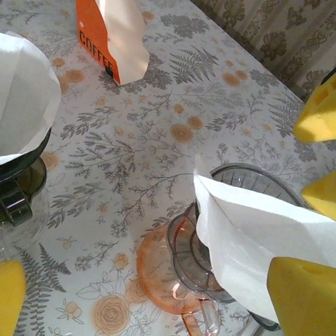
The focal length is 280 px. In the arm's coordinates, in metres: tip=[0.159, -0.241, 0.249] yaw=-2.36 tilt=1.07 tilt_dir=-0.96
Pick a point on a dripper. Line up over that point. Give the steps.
Dripper: pixel (184, 259)
Where the gripper would land: (77, 326)
Offset right in the image ≈ 0.082 m
Offset up in the image ≈ 0.050 m
Image right, in the arm's axes = (cos(yaw), sin(yaw)) = (cos(-2.36), sin(-2.36)) = (-0.710, -0.704)
Image up, in the arm's axes = (-sin(yaw), cos(yaw)) = (0.704, -0.710)
Move = offset right × image right + offset up × image up = 0.082 × (-0.710, -0.704) + 0.050 × (0.704, -0.710) = (-0.023, -0.093) m
Target = tip + move = (0.159, -0.241) + (-0.023, -0.093) = (0.136, -0.334) m
Distance to move = √((-0.023)² + (-0.093)²) = 0.096 m
Lined up before moving (within 0.02 m)? 0.096 ≥ 0.02, so no
